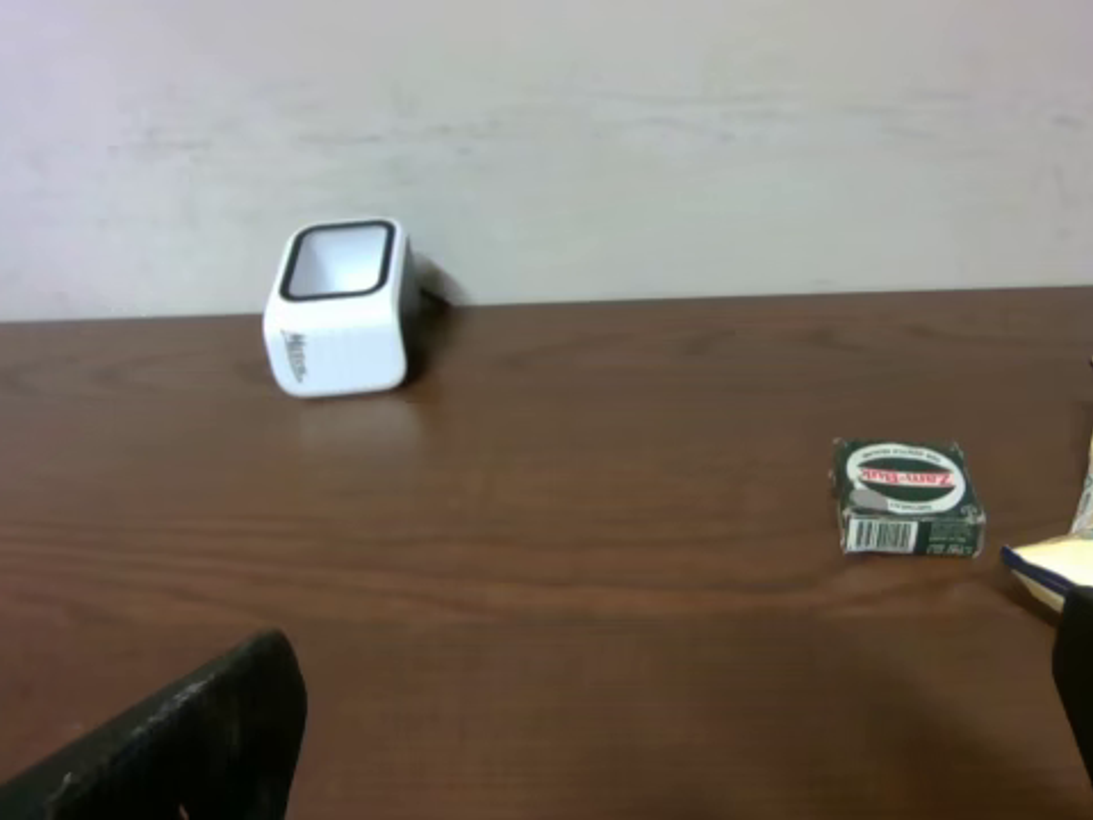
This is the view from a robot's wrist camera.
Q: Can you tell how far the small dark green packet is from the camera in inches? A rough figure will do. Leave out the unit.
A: 13
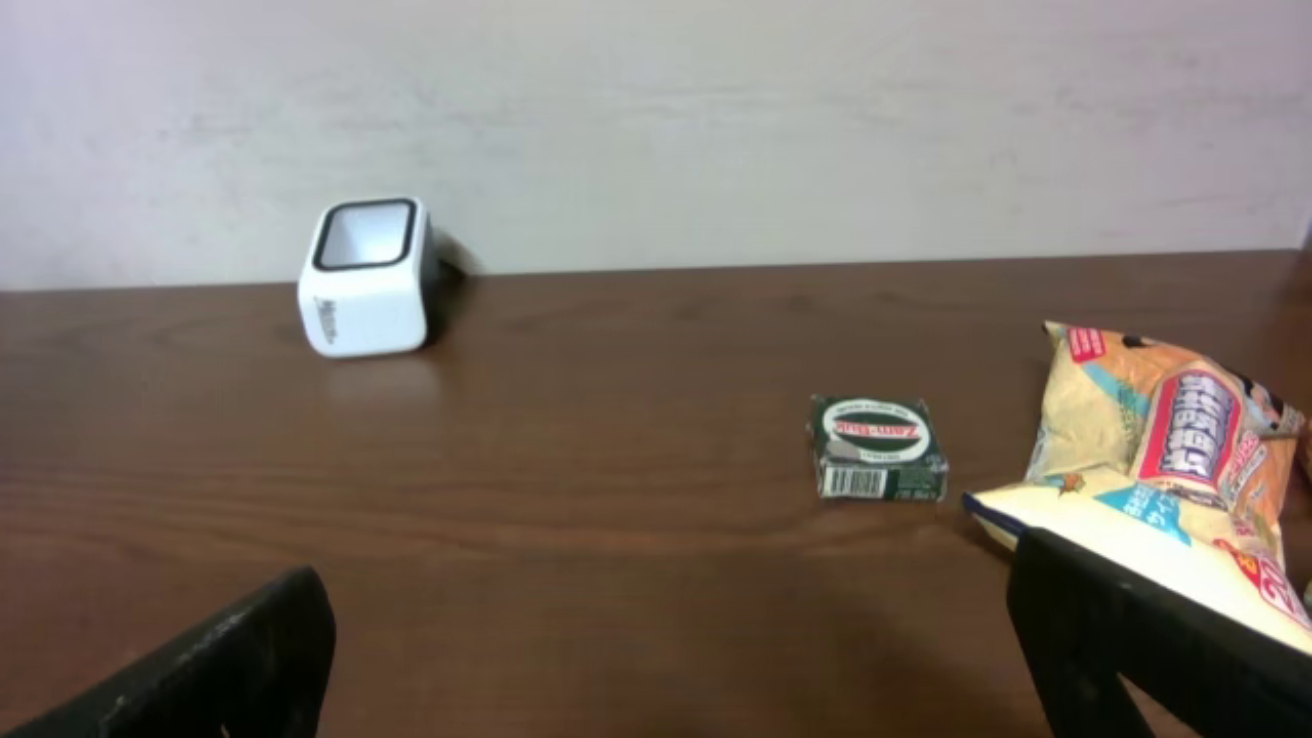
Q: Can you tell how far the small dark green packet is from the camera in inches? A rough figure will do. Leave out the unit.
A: 13
